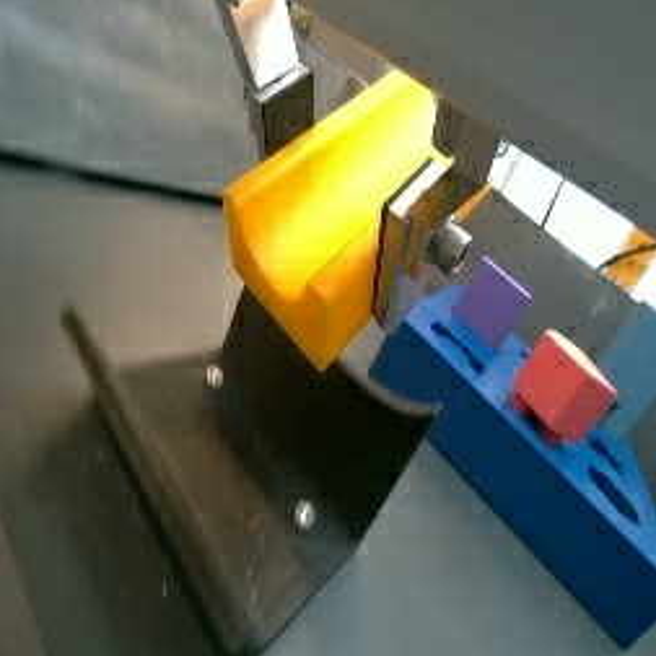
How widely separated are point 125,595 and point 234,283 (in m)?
0.212

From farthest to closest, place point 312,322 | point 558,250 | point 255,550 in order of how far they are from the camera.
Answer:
1. point 558,250
2. point 255,550
3. point 312,322

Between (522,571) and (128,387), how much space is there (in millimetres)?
264

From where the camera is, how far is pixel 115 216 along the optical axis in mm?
299

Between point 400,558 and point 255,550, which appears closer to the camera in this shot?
point 255,550

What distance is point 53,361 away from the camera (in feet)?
0.613

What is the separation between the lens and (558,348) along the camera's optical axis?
0.977 feet

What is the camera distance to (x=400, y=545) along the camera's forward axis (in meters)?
0.230

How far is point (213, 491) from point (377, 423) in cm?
7.9

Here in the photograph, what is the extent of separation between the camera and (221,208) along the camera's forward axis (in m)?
0.415

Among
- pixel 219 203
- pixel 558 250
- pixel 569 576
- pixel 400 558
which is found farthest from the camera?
pixel 558 250

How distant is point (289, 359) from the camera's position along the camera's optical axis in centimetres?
22.2

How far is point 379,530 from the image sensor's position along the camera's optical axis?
0.230 meters

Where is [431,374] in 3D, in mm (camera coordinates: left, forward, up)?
(-81, 320, -27)

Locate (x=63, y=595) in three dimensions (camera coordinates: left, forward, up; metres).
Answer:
(0.087, 0.130, -0.066)

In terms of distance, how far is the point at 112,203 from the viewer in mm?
309

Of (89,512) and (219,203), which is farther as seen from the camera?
(219,203)

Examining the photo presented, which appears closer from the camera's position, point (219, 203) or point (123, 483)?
point (123, 483)

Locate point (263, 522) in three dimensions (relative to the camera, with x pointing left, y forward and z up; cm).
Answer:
(2.9, 18.2, -6.6)

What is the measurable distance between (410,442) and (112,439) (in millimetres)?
134

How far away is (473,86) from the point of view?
0.199 feet

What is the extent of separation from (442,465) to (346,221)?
0.223m

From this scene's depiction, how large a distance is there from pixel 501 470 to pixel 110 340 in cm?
27.2
